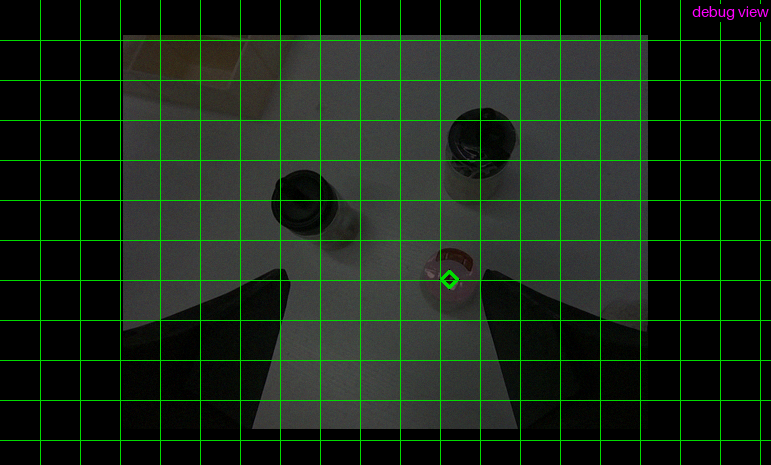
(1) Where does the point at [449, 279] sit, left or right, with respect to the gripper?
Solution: Right.
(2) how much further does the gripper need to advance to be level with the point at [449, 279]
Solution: ~2.6 inches.
